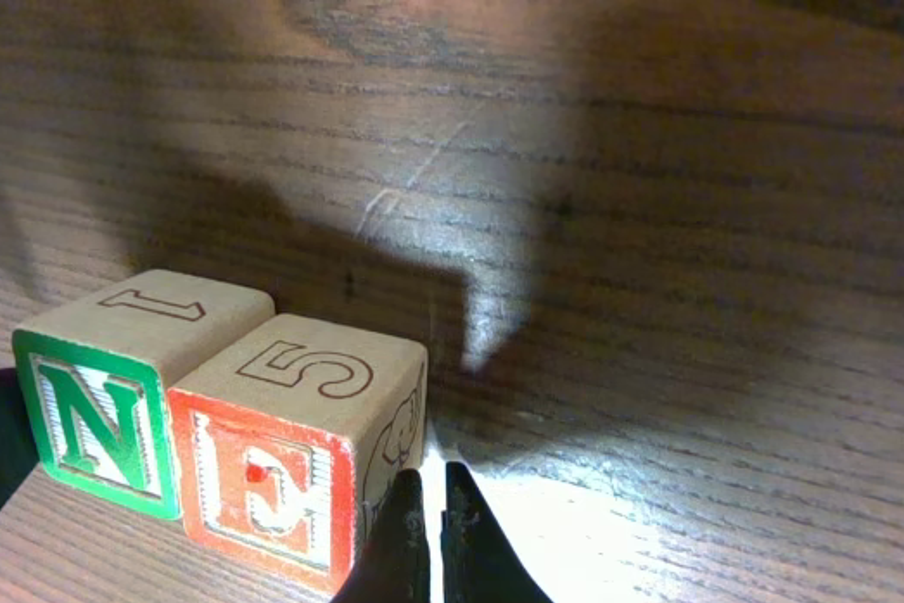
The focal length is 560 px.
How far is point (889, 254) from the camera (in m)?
0.070
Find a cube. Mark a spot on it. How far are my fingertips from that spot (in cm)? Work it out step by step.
Where the fingertips would meet: at (413, 514), depth ≈ 9.5 cm
Cube: at (111, 346), depth ≈ 8.3 cm
Ahead = object depth − fingertip depth = 8.3 − 9.5 = -1.2 cm
Right of the fingertips ≈ -4.5 cm
Down from the fingertips ≈ -2.9 cm
Distance = √(ahead² + right² + down²) = √((-1.2)² + (-4.5)² + (-2.9)²) = 5.5 cm
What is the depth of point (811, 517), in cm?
8.6
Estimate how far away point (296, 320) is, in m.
0.101
